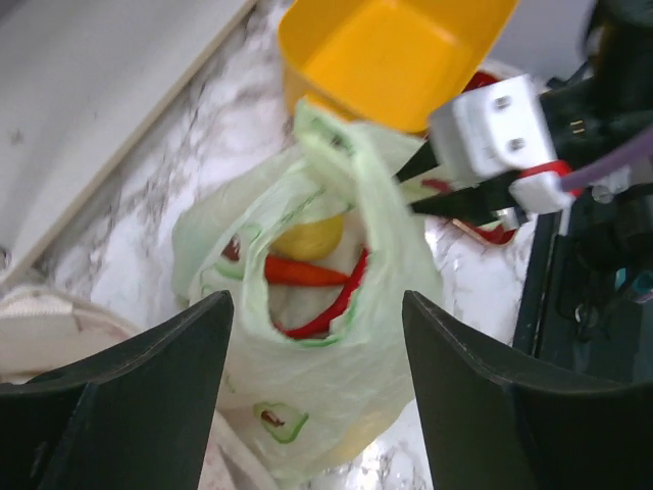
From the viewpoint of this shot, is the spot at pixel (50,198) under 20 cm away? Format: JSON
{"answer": false}

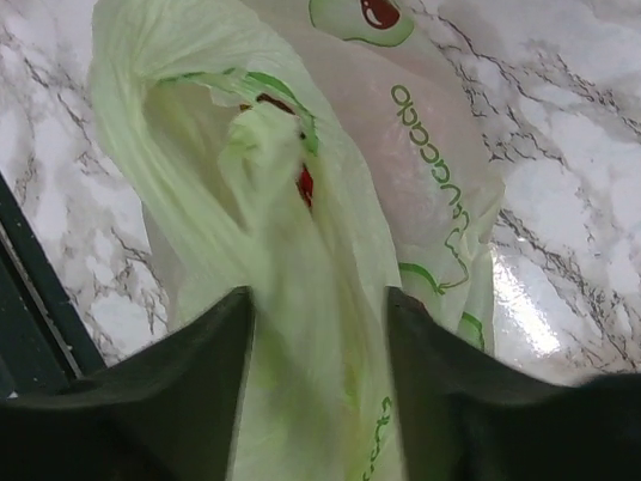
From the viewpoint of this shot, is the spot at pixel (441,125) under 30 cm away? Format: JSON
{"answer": true}

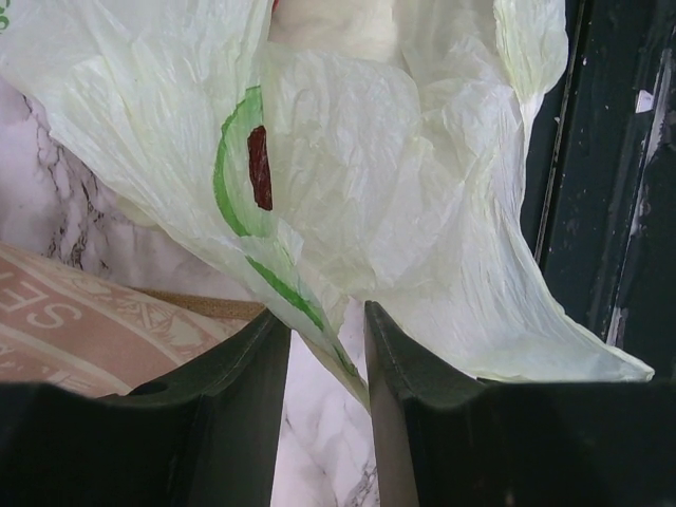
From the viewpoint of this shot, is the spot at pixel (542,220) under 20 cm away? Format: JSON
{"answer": false}

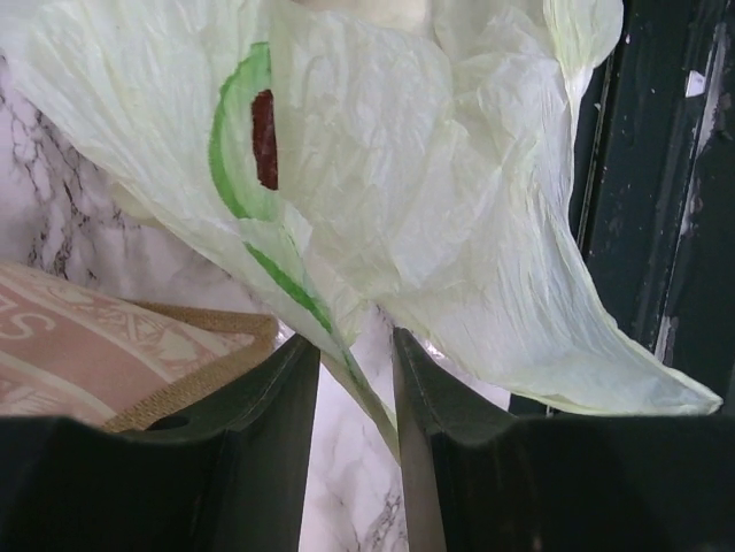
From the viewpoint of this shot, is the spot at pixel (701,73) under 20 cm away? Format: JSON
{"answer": false}

